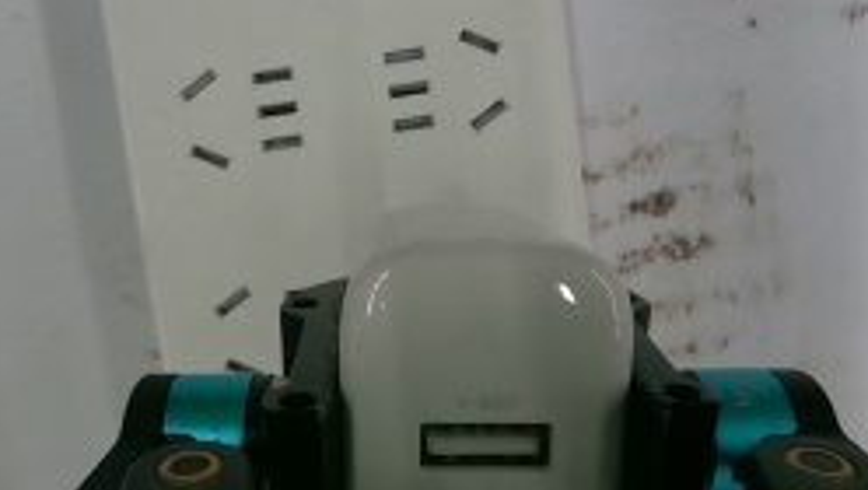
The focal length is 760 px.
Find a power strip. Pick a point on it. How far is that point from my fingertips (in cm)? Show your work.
Where the fingertips would meet: pixel (437, 341), depth ≈ 11.2 cm
Power strip: pixel (334, 8), depth ≈ 14.3 cm
Ahead = object depth − fingertip depth = 14.3 − 11.2 = 3.1 cm
Right of the fingertips ≈ -1.7 cm
Down from the fingertips ≈ -6.1 cm
Distance = √(ahead² + right² + down²) = √(3.1² + (-1.7)² + (-6.1)²) = 7.1 cm
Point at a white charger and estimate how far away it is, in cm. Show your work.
Position in the image: (488, 327)
Opposite edges: (351, 451), (617, 451)
Span in the image = 617 − 351 = 266 px
Physical span ≈ 2.9 cm
Distance = focal length × physical span ÷ span in the image = 760 × 2.9 ÷ 266 = 8.3 cm
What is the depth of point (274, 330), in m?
0.149
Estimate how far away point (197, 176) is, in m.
0.147
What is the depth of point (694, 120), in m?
0.169
